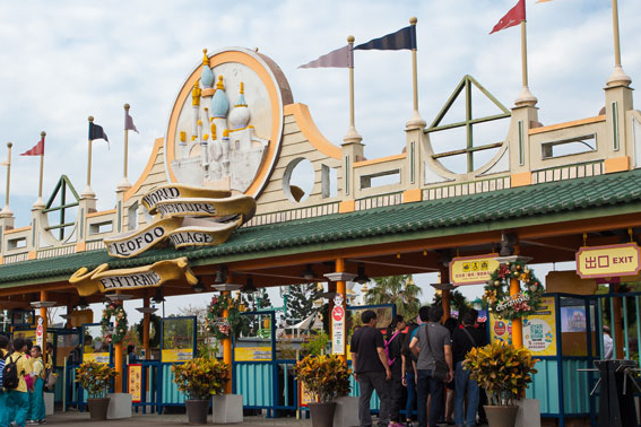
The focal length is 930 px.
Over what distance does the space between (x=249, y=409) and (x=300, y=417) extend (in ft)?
7.78

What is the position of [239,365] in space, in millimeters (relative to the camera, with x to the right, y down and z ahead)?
(-1788, 3335, 20383)

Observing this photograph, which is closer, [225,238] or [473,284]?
[473,284]

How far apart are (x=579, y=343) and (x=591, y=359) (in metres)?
0.34

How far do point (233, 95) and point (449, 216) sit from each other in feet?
25.1

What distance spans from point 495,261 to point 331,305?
3907mm

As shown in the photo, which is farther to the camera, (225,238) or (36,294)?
(36,294)

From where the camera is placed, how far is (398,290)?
55.3m

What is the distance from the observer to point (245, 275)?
21.7 metres

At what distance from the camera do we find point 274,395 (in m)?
19.9

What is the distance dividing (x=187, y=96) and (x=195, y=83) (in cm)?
44

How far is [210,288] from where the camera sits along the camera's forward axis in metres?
21.5

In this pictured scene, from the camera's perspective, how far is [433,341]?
576 inches

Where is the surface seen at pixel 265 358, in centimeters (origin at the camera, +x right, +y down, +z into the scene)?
(-121, 317, 2033)

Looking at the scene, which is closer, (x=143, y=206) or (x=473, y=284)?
(x=473, y=284)

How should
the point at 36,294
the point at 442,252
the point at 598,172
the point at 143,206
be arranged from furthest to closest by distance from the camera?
1. the point at 36,294
2. the point at 143,206
3. the point at 442,252
4. the point at 598,172

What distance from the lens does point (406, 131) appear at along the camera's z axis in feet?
58.3

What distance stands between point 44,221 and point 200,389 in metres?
10.7

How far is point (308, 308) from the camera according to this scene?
66013 millimetres

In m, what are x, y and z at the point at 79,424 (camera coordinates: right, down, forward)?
(-5.13, 4.49, 19.58)

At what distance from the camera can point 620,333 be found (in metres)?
21.1

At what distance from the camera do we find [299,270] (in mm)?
20792

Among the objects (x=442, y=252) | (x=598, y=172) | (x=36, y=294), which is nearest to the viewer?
(x=598, y=172)
